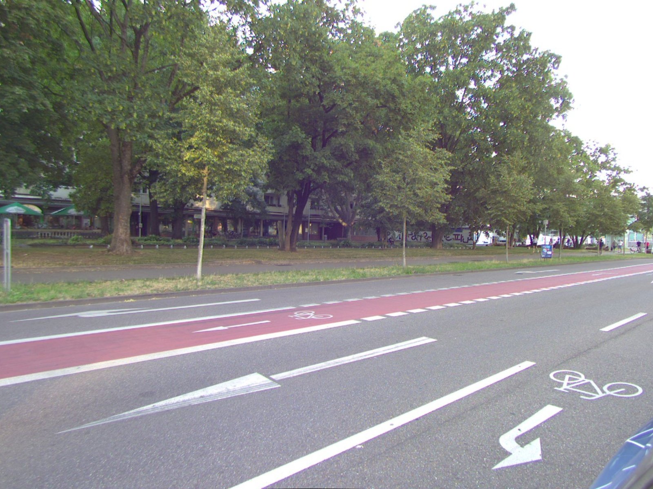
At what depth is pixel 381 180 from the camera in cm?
1843

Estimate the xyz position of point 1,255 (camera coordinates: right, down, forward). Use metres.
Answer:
(-11.66, 0.38, 14.20)

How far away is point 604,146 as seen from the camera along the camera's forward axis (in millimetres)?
53371

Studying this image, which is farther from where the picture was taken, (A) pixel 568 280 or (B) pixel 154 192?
(A) pixel 568 280

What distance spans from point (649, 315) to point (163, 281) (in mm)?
12033

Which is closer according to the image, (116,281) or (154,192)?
(116,281)

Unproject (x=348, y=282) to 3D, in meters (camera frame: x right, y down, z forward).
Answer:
(0.78, 1.27, 14.26)

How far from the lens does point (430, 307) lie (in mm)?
9055

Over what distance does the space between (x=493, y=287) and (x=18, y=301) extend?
12.6 metres

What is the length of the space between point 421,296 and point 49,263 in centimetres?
1254

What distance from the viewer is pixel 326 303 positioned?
9.33 m

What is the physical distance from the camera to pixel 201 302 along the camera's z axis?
9267 mm

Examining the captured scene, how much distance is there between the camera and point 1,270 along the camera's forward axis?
12.5 m

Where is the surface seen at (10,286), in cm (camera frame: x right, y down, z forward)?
(-720, 92, 903)

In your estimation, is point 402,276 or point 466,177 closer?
point 402,276

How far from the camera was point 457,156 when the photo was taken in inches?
1054

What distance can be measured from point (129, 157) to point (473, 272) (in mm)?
17059

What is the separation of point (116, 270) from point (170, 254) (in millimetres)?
4143

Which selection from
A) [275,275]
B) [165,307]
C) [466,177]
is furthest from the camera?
[466,177]

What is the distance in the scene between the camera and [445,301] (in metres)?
10.0

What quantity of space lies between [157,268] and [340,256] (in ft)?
34.7

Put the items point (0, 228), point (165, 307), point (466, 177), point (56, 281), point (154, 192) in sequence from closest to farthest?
point (165, 307), point (56, 281), point (154, 192), point (466, 177), point (0, 228)

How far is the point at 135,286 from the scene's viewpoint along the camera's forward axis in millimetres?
10662
